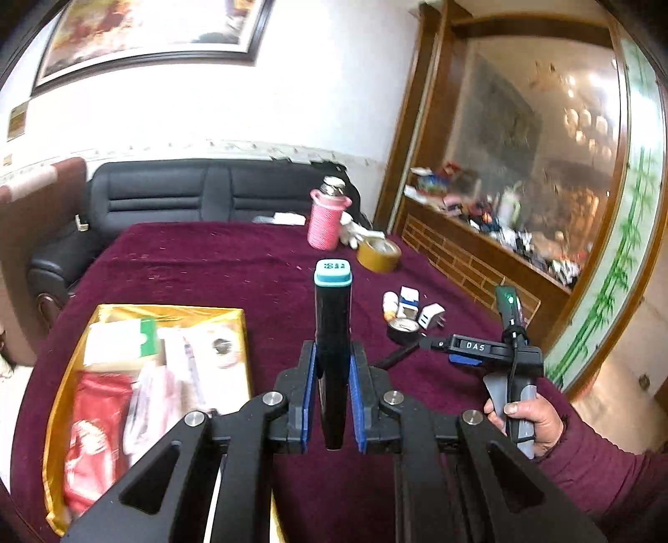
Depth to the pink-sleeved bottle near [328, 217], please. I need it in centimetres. Roughly 63.5 cm.
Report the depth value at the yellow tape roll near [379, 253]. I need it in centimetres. Roughly 62.0 cm from the viewpoint.
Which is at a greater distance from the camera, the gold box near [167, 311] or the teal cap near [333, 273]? The gold box is the more distant one.
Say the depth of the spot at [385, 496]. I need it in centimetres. Depth: 19.1 cm.
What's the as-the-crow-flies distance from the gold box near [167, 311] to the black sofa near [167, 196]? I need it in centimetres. Straight line: 128.1 cm.
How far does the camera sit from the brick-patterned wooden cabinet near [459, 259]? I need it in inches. 46.5 in, roughly.
